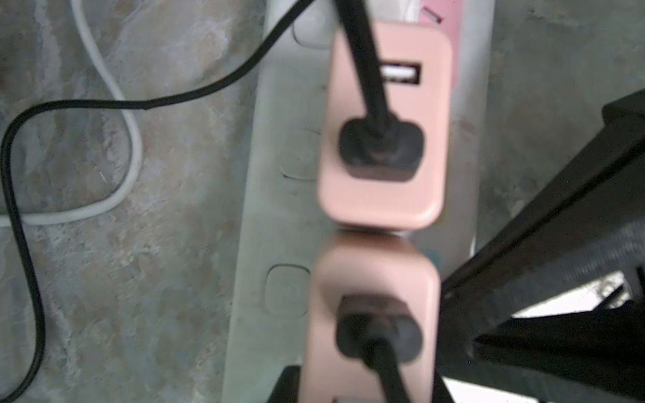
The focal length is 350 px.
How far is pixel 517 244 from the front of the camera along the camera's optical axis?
0.278 feet

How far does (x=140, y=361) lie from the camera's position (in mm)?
154

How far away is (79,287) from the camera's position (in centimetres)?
15.7

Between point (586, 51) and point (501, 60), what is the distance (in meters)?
0.036

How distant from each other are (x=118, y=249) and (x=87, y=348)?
39 millimetres

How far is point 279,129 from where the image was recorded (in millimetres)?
119

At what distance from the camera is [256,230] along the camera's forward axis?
0.393 feet

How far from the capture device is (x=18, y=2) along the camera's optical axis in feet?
0.522

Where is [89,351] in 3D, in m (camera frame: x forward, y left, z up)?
(0.157, 0.093, -0.057)

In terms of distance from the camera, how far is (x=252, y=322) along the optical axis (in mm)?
121

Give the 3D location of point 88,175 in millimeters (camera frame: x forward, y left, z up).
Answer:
(156, 96, 11)

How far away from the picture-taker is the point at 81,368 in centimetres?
15.7

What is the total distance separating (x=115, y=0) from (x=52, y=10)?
2.7cm

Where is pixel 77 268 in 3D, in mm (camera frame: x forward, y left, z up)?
(157, 99, -25)

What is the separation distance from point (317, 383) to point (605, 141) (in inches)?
3.33

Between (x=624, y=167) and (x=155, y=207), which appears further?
(x=155, y=207)

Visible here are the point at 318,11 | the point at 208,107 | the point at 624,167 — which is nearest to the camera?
the point at 624,167

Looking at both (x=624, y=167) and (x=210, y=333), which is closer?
(x=624, y=167)

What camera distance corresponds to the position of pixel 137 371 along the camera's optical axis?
0.507 ft

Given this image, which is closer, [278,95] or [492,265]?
[492,265]

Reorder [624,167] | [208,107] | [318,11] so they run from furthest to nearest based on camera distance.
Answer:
1. [208,107]
2. [318,11]
3. [624,167]

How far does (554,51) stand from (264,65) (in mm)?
119

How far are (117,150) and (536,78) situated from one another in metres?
0.178
